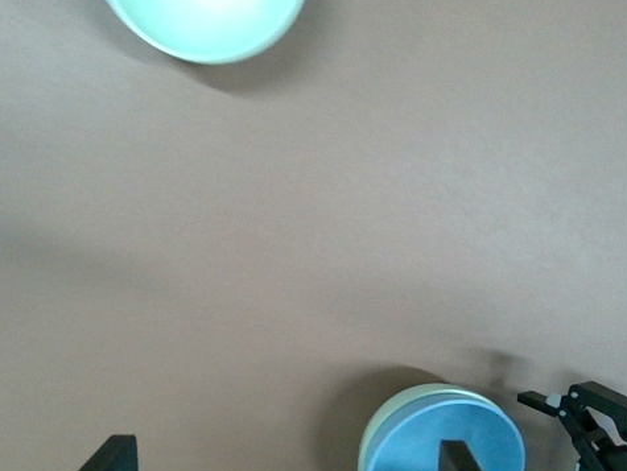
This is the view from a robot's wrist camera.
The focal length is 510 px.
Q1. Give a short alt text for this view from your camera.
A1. Pastel bowls and black grippers on a plain surface

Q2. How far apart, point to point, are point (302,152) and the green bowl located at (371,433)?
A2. 0.230 meters

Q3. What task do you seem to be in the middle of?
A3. It looks like bowls are being stacked or gathered together on a plain surface.

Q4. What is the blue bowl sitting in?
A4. The blue bowl appears to be nested in a pale green bowl.

